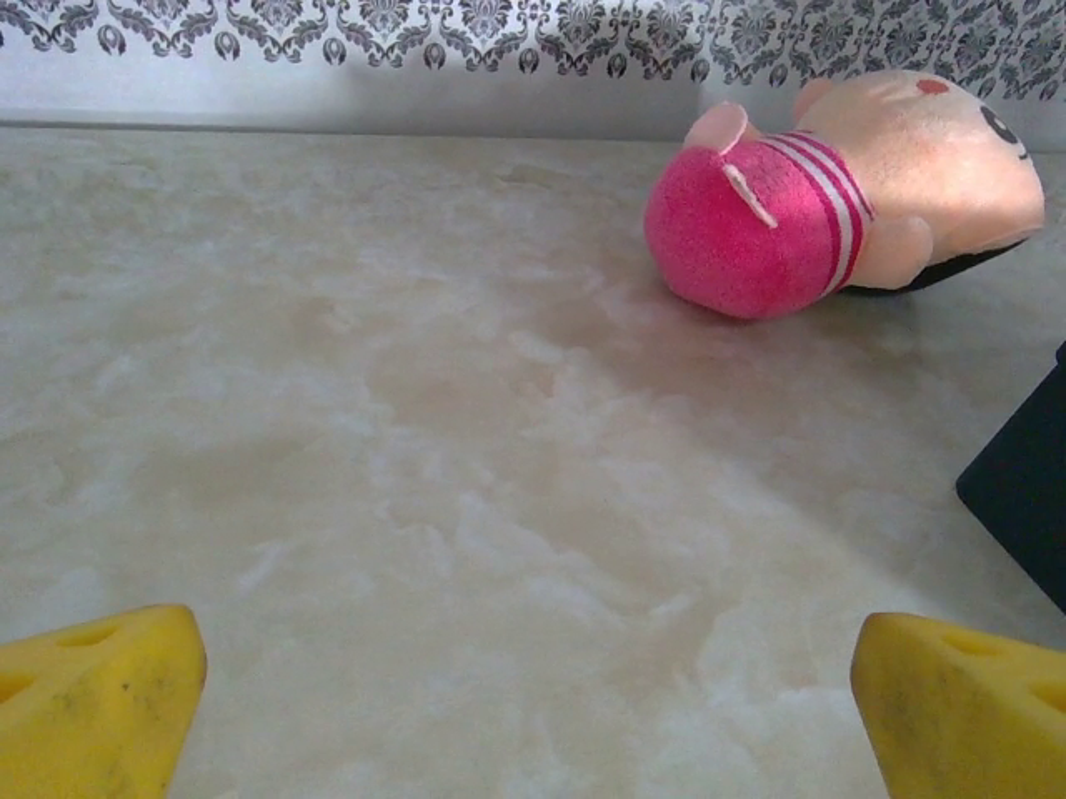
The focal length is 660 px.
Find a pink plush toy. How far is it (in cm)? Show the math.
Location: (901, 183)
Edge pixels: (646, 227), (1027, 153)
Span in pixels = √((1027 - 646)² + (227 - 153)²) = 388 px
Actual span ≈ 16.5 cm
Distance = focal length · actual span / span in pixels = 660 · 16.5 / 388 = 28.1 cm
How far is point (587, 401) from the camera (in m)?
0.250
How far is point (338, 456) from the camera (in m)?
0.218
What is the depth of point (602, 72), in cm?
42.7
